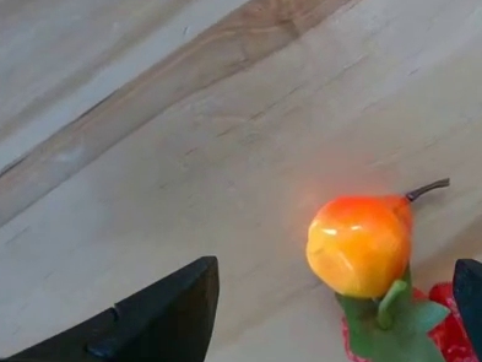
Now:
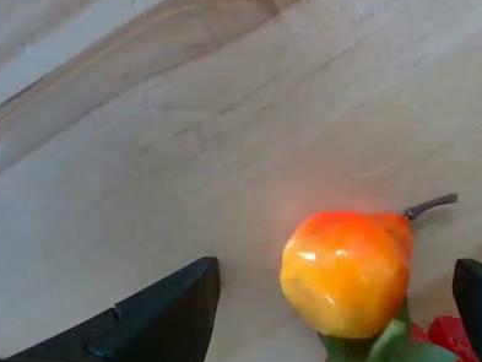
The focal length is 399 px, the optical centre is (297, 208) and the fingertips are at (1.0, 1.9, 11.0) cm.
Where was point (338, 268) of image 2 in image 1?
[353, 242]
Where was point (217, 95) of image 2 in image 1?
[250, 103]
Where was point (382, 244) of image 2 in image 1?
[388, 222]
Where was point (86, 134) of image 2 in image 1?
[146, 138]
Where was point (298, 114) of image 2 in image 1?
[317, 117]
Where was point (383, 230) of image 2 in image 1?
[389, 210]
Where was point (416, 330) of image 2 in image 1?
[417, 292]
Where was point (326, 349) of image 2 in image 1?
[343, 306]
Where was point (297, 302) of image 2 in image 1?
[319, 270]
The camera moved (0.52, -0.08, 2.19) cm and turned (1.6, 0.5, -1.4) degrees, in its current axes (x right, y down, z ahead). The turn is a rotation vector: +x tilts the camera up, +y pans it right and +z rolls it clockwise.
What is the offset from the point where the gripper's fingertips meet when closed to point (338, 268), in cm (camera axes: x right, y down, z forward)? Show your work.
Match in image 1: (353, 242)
Lens distortion: small, but the shift is too small to rely on once the turn is undone
Depth ≈ 8.7 cm
Right of the camera = (x − centre x) × depth / focal length = (338 − 297) × 8.7 / 399 = 0.9 cm
Down from the camera = (y − centre y) × depth / focal length = (268 − 208) × 8.7 / 399 = 1.3 cm
Offset = (right, down, depth) − fingertips = (0.9, 1.3, 8.7) − (1.0, 1.9, 11.0) = (-0.1, -0.6, -2.3) cm
Is that point where the fingertips would close? maybe
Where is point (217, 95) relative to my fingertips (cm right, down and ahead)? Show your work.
Match in image 1: (250, 103)
Lens distortion: small
With the camera's turn undone = (250, 103) rotated by (-1.6, -0.5, 1.4) degrees = (249, 114)
Parallax in x = 249 − 217 = 32 px
Pixels from centre = 249 − 297 = -48 px
Depth = (focal length × move right − pixels from centre × move ahead) / parallax = (399 × 0.52 − (-48) × 2.19) / 32 = (207.48 − (-105.12)) / 32 = 312.6 / 32 = 9.8 cm
Right of the camera = (x − centre x) × depth / focal length = (217 − 297) × 9.8 / 399 = -2.0 cm
Down from the camera = (y − centre y) × depth / focal length = (95 − 208) × 9.8 / 399 = -2.8 cm
Offset = (right, down, depth) − fingertips = (-2.0, -2.8, 9.8) − (1.0, 1.9, 11.0) = (-3.0, -4.7, -1.2) cm
Is that point where the fingertips would close? no
